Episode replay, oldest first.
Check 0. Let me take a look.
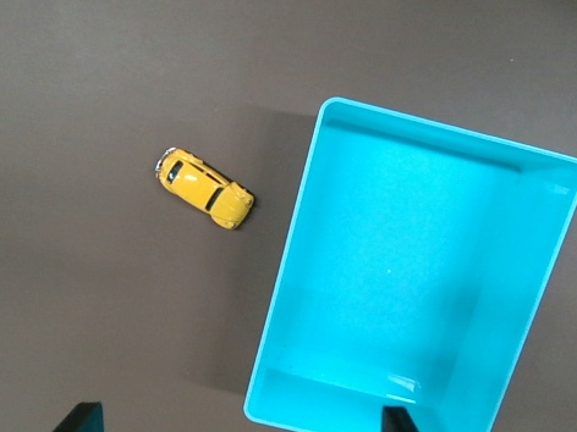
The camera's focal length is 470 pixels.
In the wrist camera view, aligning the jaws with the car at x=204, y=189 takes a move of 0.06 m to the left and 0.08 m up.
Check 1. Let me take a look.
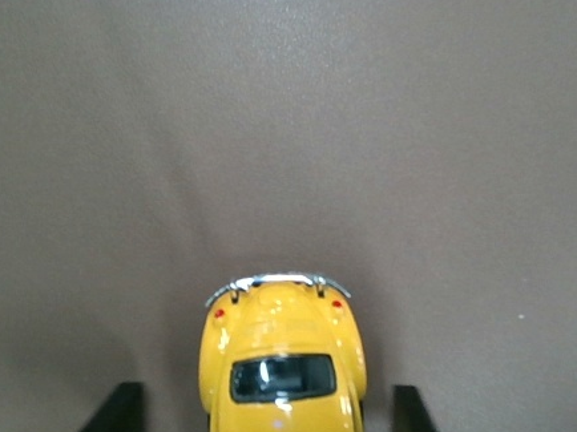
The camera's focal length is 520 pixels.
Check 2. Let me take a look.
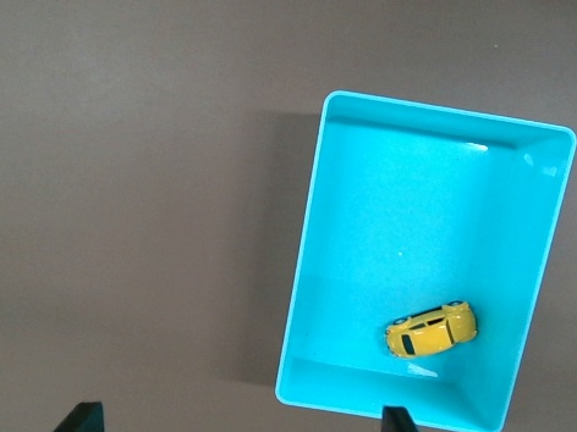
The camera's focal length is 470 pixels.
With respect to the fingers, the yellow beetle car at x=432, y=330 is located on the right.
